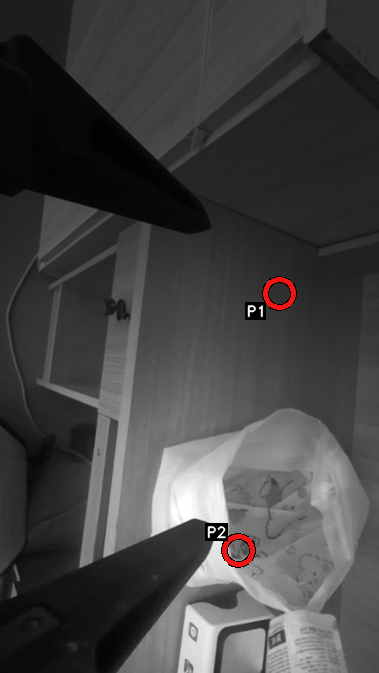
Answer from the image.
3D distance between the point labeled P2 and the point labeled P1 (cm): 36.3
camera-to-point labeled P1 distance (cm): 57.0
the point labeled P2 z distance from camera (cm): 48.9
